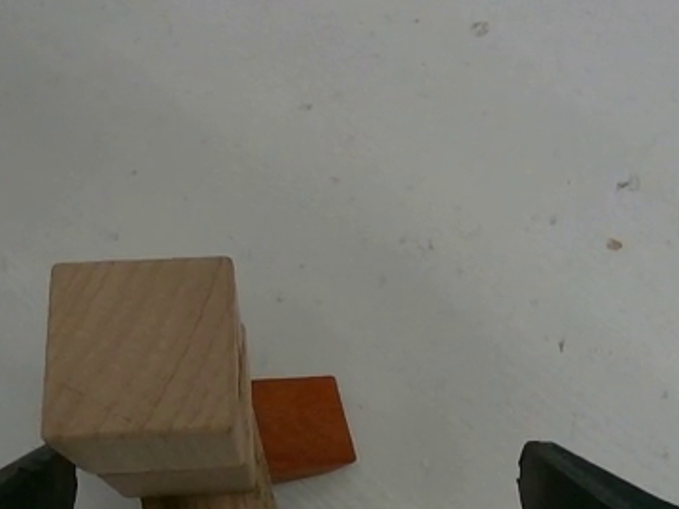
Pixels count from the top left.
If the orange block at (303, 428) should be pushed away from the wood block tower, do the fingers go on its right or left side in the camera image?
Left.
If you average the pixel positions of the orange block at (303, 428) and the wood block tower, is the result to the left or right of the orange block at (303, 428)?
Left.
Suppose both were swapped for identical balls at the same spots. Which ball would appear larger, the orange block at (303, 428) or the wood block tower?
The wood block tower.
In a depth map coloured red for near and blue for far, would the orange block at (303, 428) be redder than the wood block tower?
No.
